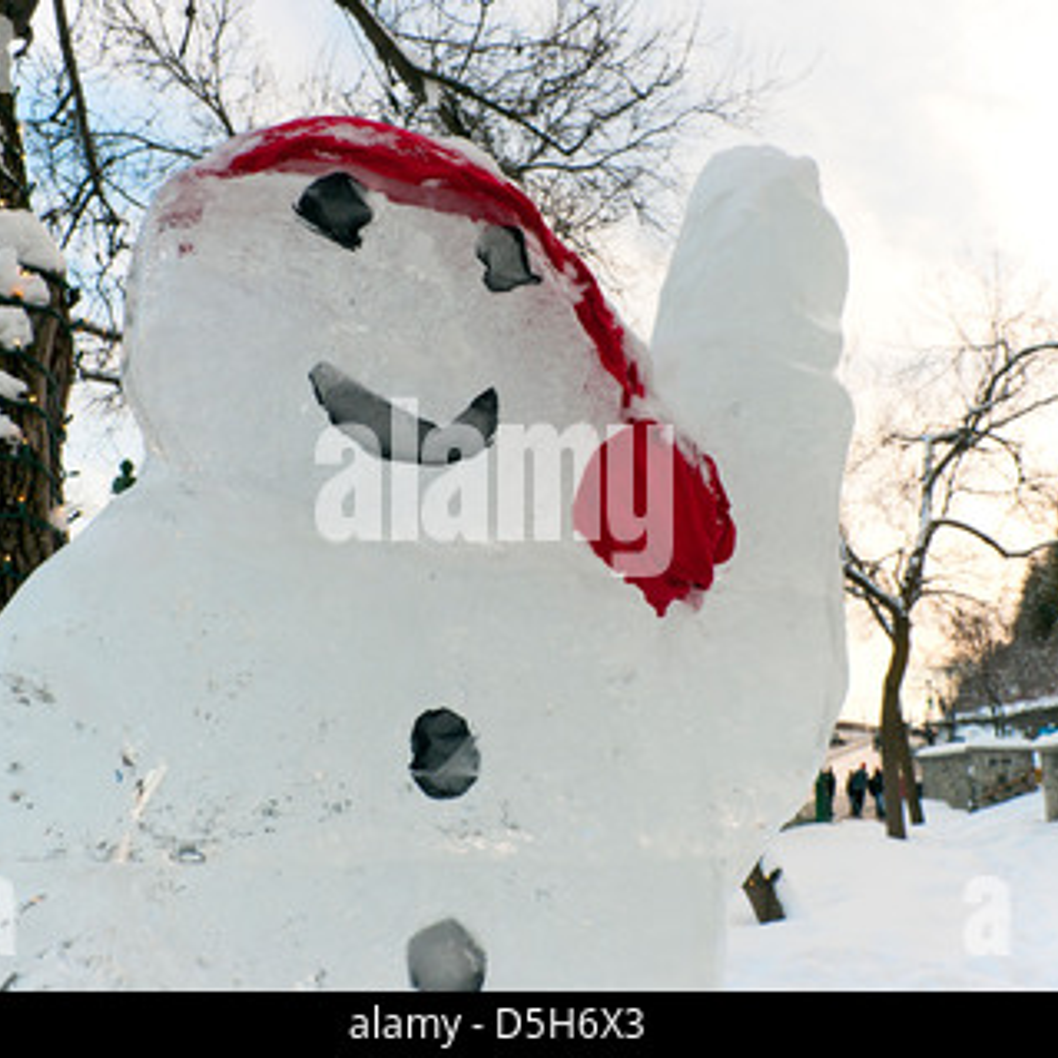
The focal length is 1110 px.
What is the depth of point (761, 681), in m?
1.721
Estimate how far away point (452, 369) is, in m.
1.618
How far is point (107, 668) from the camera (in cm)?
146.7
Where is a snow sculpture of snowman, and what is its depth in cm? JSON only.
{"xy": [402, 608], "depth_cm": 157.6}
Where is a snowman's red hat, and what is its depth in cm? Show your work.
Position in the image: (595, 316)
Endpoints: (310, 117), (727, 555)
Span in the image = √((727 − 310)² + (555 − 117)²) = 605 px
Real span ≈ 88.4 cm
Depth = focal length × real span ÷ span in the image = 1110 × 88.4 ÷ 605 = 162.2 cm
